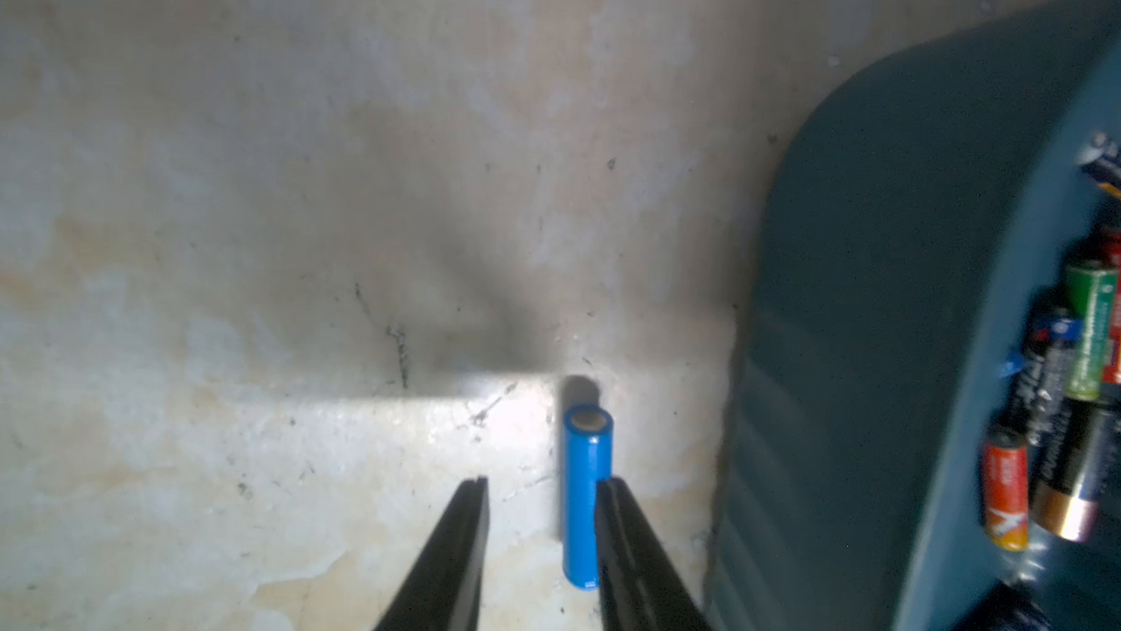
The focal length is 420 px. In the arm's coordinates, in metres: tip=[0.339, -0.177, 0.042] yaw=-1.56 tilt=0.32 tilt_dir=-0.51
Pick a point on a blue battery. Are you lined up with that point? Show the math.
Blue battery: pixel (581, 495)
Spot straight below the gripper: (540, 426)
Offset right in the picture ~ 0.010 m
Offset up in the picture ~ -0.013 m
Picture right, in the arm's axes = (cos(yaw), sin(yaw)) = (cos(-1.56), sin(-1.56)) = (0.011, -1.000)
Picture up, in the arm's axes = (-sin(yaw), cos(yaw)) = (1.000, 0.011)
Move = offset right * picture right + offset up * picture up = 0.010 * (0.011, -1.000) + (-0.013) * (1.000, 0.011) = (-0.013, -0.010) m
New position = tip + move = (0.339, -0.177) + (-0.013, -0.010) = (0.326, -0.187) m
Distance to move = sqrt((-0.013)**2 + (-0.010)**2) = 0.016 m
Lined up (within 0.02 m)? 0.016 < 0.02, so yes
